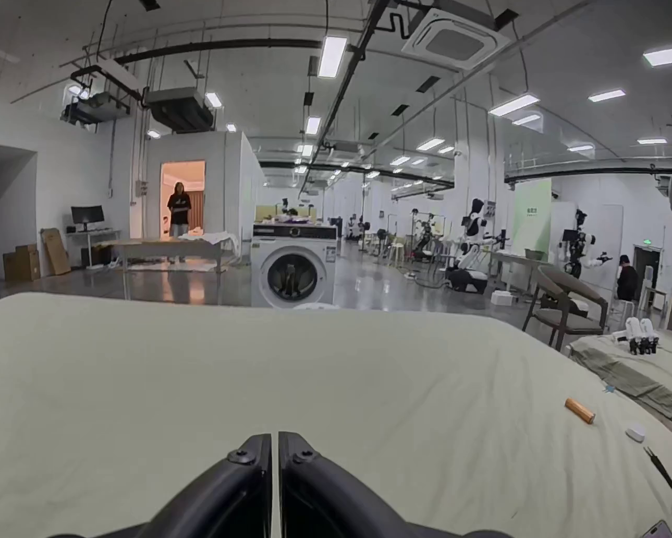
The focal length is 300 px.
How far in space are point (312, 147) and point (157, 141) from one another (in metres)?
4.378

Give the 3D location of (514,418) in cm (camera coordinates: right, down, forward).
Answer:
(31.9, 23.6, 41.1)

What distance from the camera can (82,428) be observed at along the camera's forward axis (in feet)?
0.831

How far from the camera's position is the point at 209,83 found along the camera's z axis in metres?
7.169

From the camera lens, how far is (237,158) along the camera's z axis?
6.490 m

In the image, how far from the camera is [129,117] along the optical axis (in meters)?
5.078

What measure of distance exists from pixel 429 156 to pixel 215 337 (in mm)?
9290

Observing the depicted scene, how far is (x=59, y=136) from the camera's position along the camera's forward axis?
359.5 cm

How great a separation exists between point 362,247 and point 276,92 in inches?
218.36

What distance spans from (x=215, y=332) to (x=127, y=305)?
0.405 meters

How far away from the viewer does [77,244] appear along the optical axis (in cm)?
442.9

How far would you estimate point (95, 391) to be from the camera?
0.343m

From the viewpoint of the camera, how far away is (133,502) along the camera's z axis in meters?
0.180

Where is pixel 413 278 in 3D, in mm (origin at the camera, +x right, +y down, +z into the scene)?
(1526, 169, 5728)

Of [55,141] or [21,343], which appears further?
[55,141]

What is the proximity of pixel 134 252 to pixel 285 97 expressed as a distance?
27.721ft

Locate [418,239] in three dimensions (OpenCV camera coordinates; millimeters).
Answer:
(2328, -839, 8173)

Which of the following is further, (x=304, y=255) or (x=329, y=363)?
(x=304, y=255)

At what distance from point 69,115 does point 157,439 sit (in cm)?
710.9

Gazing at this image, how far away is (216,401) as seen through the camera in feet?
1.294

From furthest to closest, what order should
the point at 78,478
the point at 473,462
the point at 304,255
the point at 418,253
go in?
the point at 418,253 > the point at 304,255 > the point at 473,462 > the point at 78,478

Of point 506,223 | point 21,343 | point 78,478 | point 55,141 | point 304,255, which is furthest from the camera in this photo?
point 506,223

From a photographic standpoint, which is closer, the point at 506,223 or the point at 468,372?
the point at 468,372
